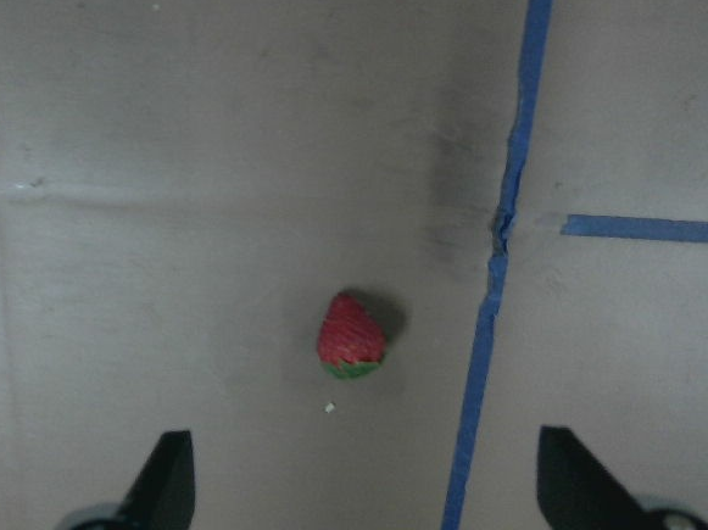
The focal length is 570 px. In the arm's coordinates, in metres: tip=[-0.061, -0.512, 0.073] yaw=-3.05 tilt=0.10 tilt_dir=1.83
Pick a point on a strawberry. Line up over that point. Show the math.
Strawberry: at (351, 341)
Going straight down, the gripper lands at: (348, 348)
Error right in the image ~ 0.001 m
Error up in the image ~ 0.003 m
Image right, in the arm's axes = (cos(yaw), sin(yaw)) = (cos(-3.05), sin(-3.05)) = (-0.996, -0.091)
Image up, in the arm's axes = (-sin(yaw), cos(yaw)) = (0.091, -0.996)
Move = error right * image right + error up * image up = 0.001 * (-0.996, -0.091) + 0.003 * (0.091, -0.996) = (-0.001, -0.003) m
Target = tip + move = (-0.061, -0.512) + (-0.001, -0.003) = (-0.062, -0.515) m
Distance to move = sqrt((-0.001)**2 + (-0.003)**2) = 0.003 m
Lined up before moving (within 0.02 m)? 0.003 < 0.02, so yes
